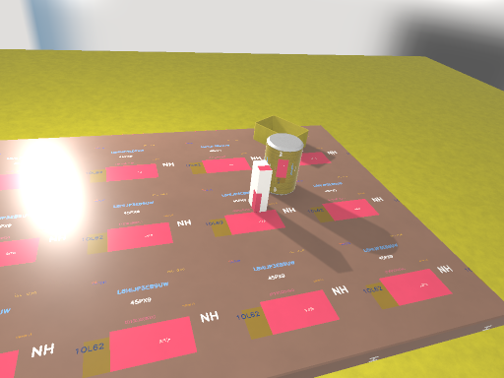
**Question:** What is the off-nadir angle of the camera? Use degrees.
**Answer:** 56°

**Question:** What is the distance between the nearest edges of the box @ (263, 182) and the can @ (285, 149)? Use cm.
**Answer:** 3.2 centimeters

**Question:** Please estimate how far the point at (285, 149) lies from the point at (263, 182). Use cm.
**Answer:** 8.5 centimeters

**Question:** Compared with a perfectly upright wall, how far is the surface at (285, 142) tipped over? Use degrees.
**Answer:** 90°

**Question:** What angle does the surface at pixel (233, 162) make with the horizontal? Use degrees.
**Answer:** 0°

